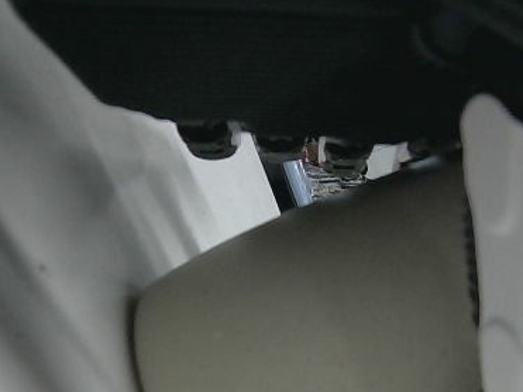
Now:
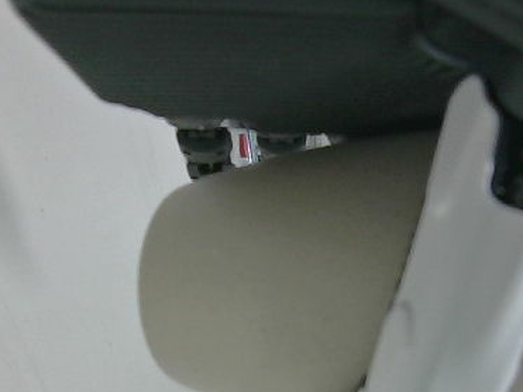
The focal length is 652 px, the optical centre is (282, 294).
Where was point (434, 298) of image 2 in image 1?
moved
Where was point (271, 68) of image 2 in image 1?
on the gripper
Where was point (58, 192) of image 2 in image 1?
hidden
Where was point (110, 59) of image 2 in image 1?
on the gripper
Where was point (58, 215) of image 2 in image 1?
hidden
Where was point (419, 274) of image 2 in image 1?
moved
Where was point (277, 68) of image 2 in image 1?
on the gripper
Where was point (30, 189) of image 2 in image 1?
hidden
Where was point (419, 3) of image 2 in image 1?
on the gripper
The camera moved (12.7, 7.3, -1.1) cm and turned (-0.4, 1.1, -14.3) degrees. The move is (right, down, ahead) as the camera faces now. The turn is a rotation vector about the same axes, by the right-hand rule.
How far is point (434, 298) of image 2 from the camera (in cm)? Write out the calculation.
Match in image 1: it moved, so can't triangulate
Estimated depth ~ 8.1 cm
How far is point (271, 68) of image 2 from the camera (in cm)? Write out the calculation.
Match in image 1: it moves with the camera, so can't triangulate
Estimated depth ~ 8.4 cm
